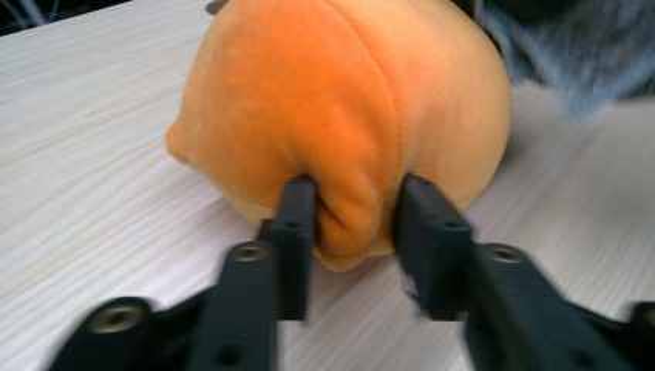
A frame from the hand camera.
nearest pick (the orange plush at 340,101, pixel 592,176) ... The orange plush at 340,101
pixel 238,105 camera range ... 0.096 m
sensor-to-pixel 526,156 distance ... 0.206 m
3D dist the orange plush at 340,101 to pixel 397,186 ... 0.028 m
